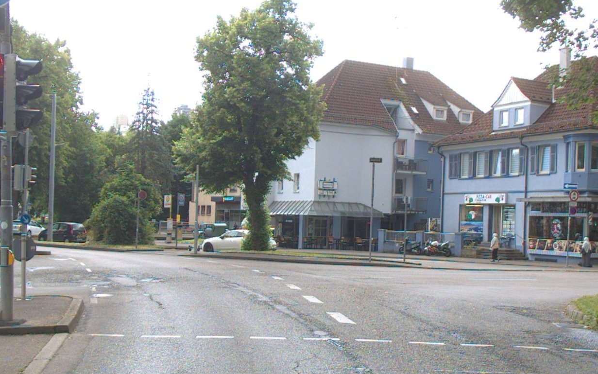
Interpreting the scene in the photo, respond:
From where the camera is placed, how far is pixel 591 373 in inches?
331

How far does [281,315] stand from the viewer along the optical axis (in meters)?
12.7

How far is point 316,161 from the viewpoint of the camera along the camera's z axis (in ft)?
186

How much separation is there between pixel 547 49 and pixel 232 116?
77.1 ft

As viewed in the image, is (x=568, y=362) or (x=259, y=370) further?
(x=568, y=362)

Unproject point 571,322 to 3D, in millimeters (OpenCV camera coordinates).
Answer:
(4778, 2265, 13618)

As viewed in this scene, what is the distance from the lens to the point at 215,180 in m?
38.6

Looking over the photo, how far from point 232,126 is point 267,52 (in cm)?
447

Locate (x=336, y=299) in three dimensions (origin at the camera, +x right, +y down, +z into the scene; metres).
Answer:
(0.76, 2.18, 15.94)

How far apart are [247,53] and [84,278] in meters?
16.7

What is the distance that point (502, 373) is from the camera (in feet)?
26.9

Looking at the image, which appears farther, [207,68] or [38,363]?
[207,68]

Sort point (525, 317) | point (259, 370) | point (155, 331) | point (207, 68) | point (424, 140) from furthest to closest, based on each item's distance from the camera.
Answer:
point (424, 140) → point (207, 68) → point (525, 317) → point (155, 331) → point (259, 370)

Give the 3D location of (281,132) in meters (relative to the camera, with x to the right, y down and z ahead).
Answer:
(-0.89, -2.60, 39.22)

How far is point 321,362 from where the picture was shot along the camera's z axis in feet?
28.0

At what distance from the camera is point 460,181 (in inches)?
2099

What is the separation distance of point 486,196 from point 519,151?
3.74 metres

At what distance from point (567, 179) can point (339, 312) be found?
34.4 metres

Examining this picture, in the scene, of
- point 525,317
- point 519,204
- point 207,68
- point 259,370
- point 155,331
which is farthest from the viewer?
point 519,204

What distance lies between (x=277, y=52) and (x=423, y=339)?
87.3 ft

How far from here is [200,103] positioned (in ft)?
131

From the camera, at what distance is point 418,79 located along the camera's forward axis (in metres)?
66.4

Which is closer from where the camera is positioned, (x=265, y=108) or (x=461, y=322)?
(x=461, y=322)
